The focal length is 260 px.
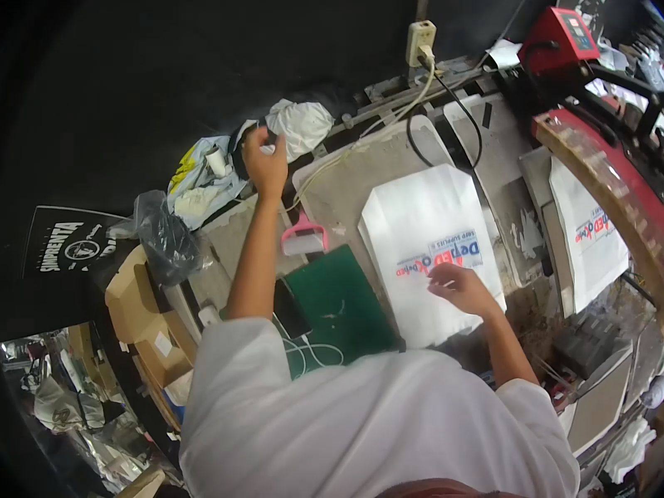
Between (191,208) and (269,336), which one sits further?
(191,208)

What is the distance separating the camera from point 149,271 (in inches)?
29.10

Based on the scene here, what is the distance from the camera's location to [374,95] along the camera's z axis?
2.014ft

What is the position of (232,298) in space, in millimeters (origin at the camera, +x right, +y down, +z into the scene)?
(-179, 89, 431)

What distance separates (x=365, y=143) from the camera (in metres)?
0.605

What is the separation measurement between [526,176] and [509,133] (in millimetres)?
190

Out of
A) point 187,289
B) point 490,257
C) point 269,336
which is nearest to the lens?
point 269,336

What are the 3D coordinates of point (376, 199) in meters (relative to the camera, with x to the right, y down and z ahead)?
(0.105, -0.117, 0.598)

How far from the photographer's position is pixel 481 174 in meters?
0.567

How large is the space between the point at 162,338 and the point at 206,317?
0.933 feet

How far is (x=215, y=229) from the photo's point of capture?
69.9 centimetres

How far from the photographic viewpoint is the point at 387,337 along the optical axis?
2.072ft

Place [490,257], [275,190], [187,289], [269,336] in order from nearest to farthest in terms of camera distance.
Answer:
[269,336]
[275,190]
[490,257]
[187,289]

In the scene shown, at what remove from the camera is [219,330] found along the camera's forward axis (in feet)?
1.146

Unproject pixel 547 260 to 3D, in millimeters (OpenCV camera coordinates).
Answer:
(619, 37, 548)

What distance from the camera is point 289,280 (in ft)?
2.179

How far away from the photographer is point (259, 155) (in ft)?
1.375

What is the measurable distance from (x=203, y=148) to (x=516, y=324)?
66.25 inches

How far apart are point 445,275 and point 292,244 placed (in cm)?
38.3

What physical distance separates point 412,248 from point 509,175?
34.9cm

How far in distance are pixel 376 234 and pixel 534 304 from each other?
4.257 ft

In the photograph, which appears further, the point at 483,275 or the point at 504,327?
the point at 483,275

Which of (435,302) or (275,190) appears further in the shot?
(435,302)
